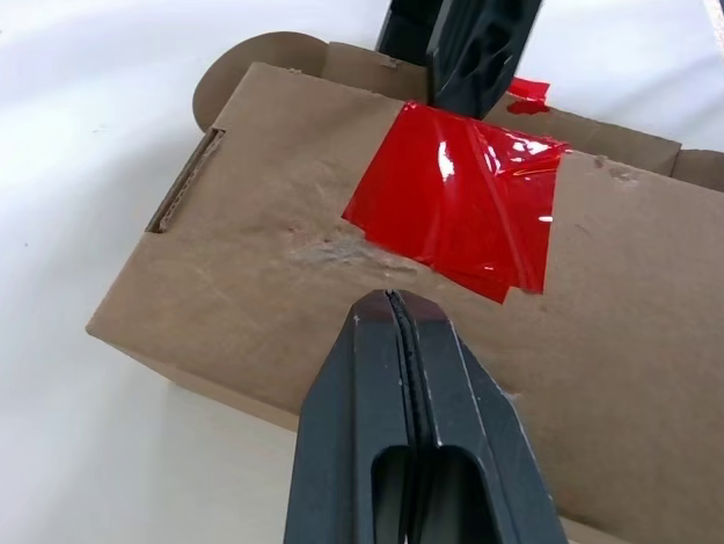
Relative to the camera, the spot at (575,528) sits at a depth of 85 millimetres.
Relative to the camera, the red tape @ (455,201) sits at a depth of 114 millimetres.
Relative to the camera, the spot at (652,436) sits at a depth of 90 millimetres.
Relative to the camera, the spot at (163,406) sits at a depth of 144 millimetres.
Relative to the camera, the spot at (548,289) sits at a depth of 104 millimetres.
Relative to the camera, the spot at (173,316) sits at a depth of 100 millimetres.
